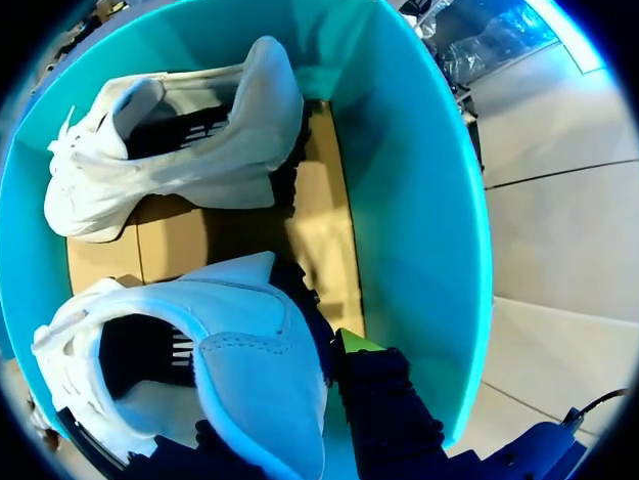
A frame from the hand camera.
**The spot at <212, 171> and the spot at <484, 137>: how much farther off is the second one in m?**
0.993m

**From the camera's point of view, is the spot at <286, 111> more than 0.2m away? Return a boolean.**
false

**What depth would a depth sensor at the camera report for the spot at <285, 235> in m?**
0.187m

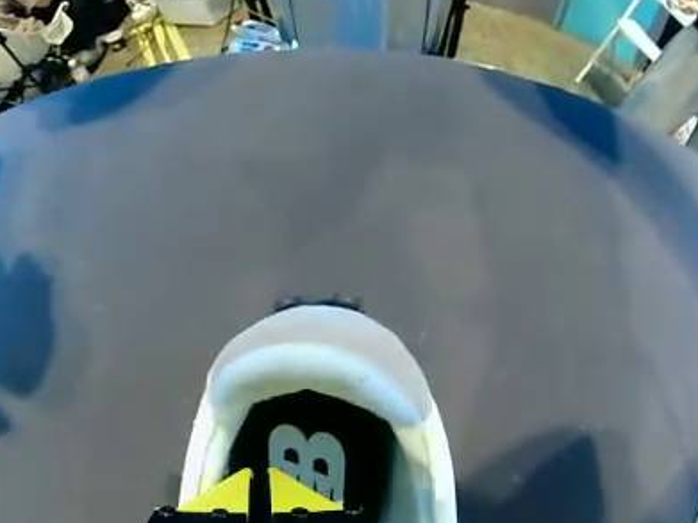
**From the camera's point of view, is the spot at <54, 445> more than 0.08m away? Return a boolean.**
true

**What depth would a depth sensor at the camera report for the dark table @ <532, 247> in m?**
0.219m

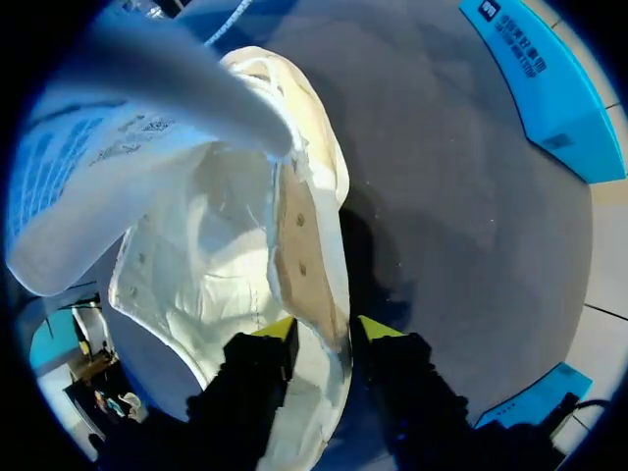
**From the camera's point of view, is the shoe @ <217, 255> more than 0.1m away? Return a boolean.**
true

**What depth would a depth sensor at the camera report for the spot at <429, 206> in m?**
0.157m

